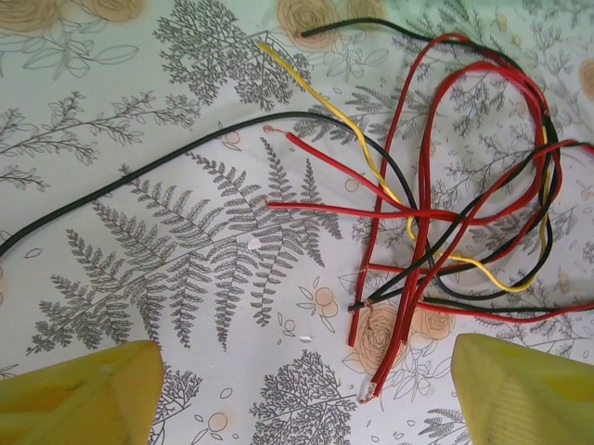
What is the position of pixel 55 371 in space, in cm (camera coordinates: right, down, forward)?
(-5.1, 3.1, 7.5)

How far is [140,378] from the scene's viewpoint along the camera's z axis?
84 millimetres

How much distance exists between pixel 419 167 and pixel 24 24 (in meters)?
0.215

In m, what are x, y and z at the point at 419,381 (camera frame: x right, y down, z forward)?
(0.072, 0.095, 0.216)

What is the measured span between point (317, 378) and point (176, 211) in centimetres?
11.5

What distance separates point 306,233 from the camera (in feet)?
0.660

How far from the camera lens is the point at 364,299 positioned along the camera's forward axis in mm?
209

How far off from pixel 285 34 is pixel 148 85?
84 millimetres

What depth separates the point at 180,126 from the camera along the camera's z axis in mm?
184

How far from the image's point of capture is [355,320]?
0.203 metres

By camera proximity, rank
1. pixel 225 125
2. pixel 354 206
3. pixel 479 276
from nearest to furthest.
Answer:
pixel 225 125 → pixel 354 206 → pixel 479 276

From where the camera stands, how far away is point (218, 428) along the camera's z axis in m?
0.175

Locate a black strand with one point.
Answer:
(137, 173)

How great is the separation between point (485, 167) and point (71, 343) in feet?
0.871

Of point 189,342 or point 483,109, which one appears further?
point 483,109

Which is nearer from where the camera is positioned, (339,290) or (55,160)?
(55,160)

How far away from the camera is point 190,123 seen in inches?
7.32

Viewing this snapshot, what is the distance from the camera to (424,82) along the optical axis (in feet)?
0.790
